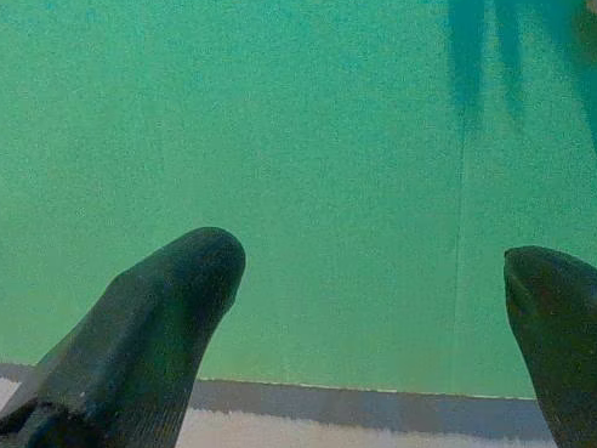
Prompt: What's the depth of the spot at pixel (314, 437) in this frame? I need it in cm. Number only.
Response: 28.9

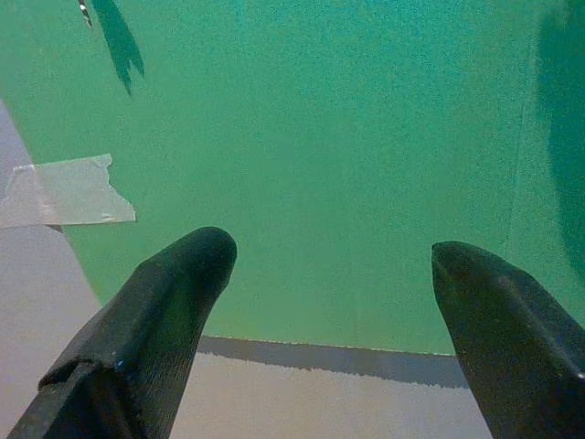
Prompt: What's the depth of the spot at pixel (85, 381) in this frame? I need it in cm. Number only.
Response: 5.5

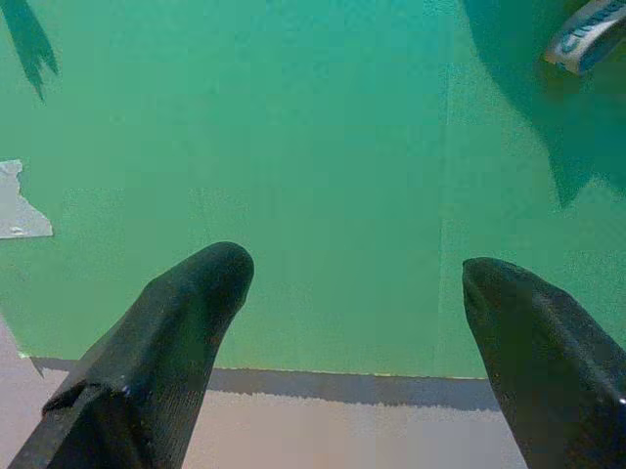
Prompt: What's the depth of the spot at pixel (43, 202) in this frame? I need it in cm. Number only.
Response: 22.3

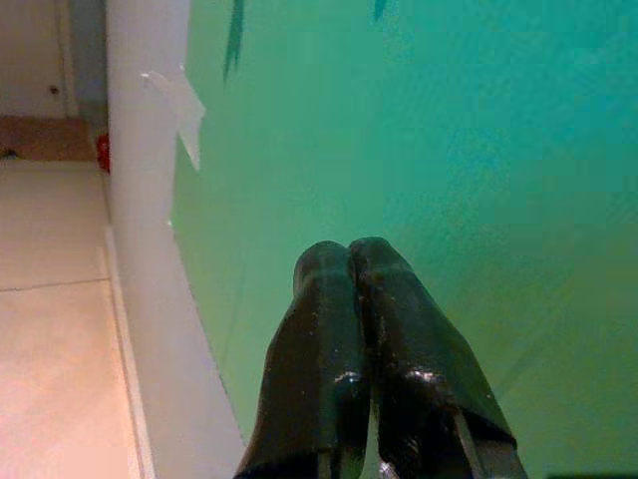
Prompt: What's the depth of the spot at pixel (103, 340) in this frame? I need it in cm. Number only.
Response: 93.3

